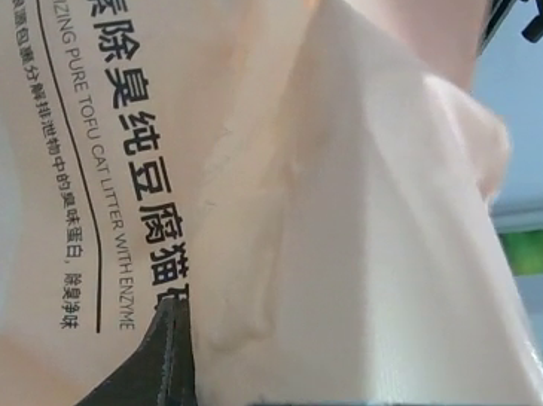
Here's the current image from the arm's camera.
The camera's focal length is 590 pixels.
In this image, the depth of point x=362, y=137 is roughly 9.8 centimeters.
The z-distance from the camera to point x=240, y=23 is 15.0 centimeters.
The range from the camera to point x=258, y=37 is 14.5 centimeters.
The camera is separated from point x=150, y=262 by 13.6 centimeters.
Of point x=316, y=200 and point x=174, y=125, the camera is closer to point x=316, y=200.
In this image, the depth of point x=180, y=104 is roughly 14.5 centimeters.
